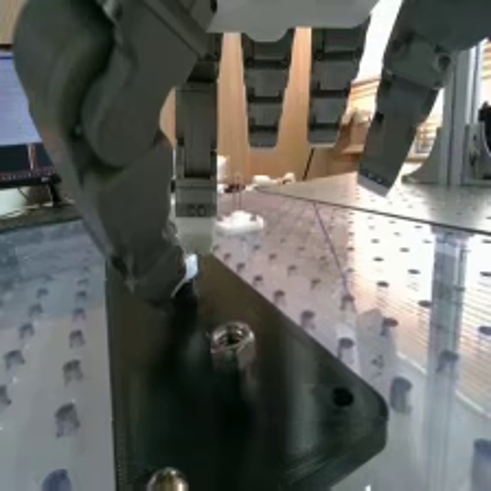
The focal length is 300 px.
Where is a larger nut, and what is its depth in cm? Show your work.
Position in the image: (233, 349)
Opposite edges: (233, 323), (233, 369)
Span in the image = 369 - 323 = 46 px
True span ≈ 1.2 cm
Depth = focal length · true span / span in the image = 300 · 1.2 / 46 = 7.8 cm
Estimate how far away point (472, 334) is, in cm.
11.4
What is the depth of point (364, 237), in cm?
23.1
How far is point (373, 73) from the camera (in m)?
2.970
